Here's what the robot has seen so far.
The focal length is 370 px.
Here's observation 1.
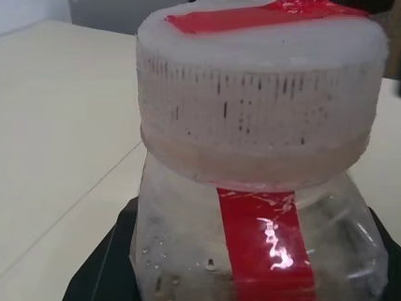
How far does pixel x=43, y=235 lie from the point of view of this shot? around 0.276 m
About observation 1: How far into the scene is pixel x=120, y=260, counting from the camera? around 0.065 m
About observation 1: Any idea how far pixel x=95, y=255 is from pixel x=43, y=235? around 0.234 m
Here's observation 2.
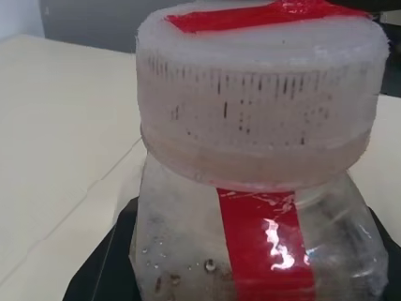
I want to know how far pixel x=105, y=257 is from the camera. around 0.066 m
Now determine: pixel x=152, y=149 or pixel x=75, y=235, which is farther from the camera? pixel x=75, y=235
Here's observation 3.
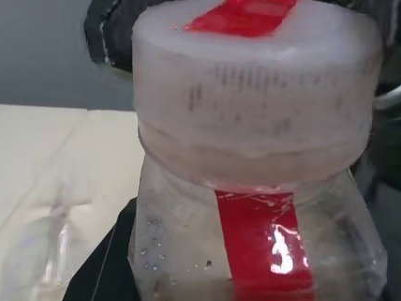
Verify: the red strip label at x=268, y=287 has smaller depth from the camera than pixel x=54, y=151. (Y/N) Y
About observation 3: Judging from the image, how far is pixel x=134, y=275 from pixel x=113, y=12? around 0.050 m
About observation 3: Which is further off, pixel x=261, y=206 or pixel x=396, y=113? pixel x=396, y=113
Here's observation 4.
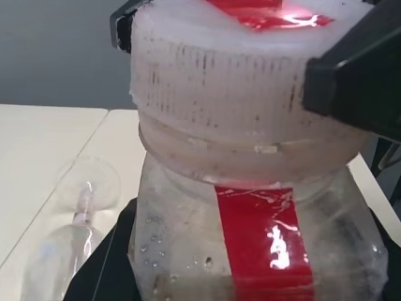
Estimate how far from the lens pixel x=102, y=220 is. around 0.363 m
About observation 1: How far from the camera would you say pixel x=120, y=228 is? around 0.071 m
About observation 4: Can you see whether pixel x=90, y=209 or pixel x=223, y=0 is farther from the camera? pixel x=90, y=209
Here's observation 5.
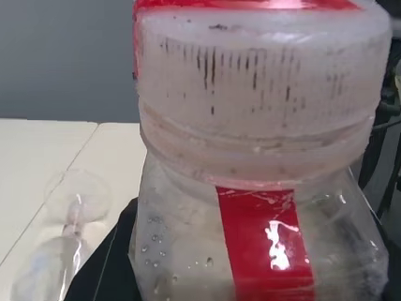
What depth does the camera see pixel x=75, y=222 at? around 0.374 m
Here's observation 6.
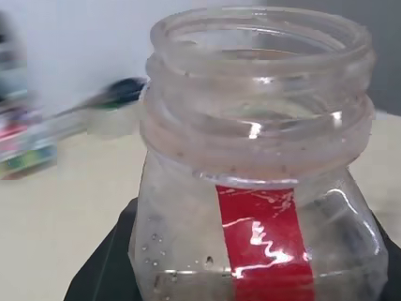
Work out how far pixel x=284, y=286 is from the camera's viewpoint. around 0.057 m
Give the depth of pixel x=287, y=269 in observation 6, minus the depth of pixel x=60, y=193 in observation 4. -0.346 m
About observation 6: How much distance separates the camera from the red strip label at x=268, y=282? around 0.057 m
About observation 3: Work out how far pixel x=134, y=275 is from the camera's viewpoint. around 0.062 m
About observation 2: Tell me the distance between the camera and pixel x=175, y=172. around 0.063 m
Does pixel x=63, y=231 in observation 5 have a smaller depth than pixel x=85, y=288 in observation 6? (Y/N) N
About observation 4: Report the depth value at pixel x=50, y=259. around 0.281 m
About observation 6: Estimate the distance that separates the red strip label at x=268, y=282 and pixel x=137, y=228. around 0.026 m
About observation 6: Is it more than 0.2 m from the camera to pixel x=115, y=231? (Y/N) N
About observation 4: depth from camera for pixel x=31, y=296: around 0.263 m
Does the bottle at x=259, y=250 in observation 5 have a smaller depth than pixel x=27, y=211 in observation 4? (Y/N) Y
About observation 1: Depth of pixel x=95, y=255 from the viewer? around 0.068 m
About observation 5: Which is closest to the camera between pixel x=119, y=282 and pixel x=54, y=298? pixel x=119, y=282
